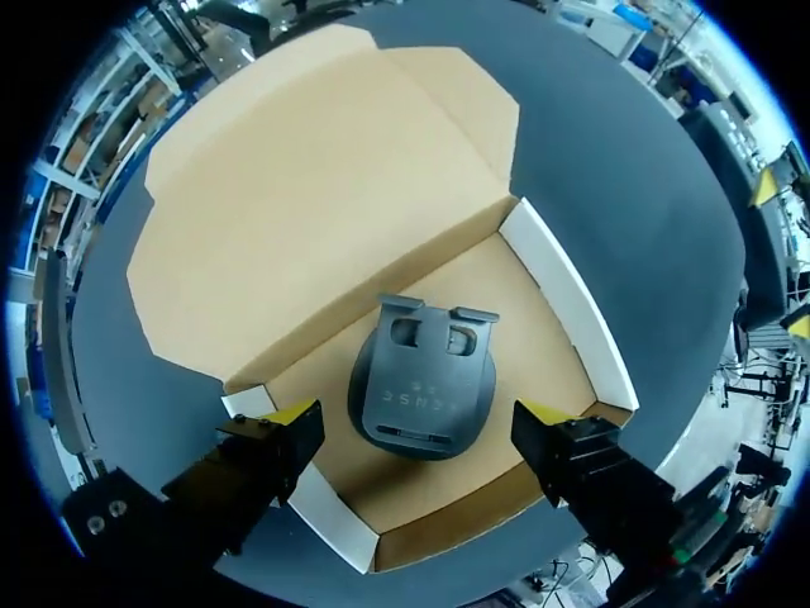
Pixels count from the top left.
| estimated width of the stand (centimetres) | 8.8 |
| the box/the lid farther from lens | box |
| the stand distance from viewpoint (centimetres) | 14.0 |
